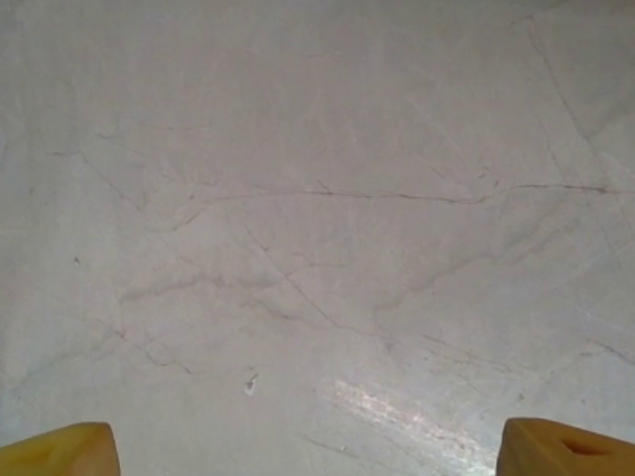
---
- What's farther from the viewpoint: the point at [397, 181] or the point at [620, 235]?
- The point at [397, 181]
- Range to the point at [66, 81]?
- 335 millimetres
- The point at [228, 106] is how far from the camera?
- 265 millimetres
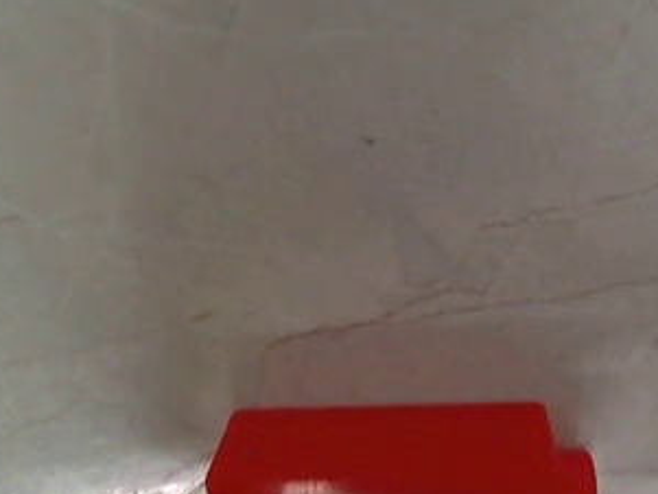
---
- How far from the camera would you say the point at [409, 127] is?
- 93 millimetres
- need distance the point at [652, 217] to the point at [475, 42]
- 28 millimetres
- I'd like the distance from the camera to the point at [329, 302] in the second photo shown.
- 100 millimetres
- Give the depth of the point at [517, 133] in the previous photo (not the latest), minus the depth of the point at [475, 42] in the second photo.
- 104 millimetres
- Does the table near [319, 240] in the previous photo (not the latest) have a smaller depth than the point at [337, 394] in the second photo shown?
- No
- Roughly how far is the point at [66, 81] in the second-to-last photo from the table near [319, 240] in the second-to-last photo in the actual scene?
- 192 millimetres
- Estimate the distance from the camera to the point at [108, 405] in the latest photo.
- 108 millimetres
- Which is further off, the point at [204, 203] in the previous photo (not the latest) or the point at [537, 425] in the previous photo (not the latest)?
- The point at [204, 203] in the previous photo (not the latest)
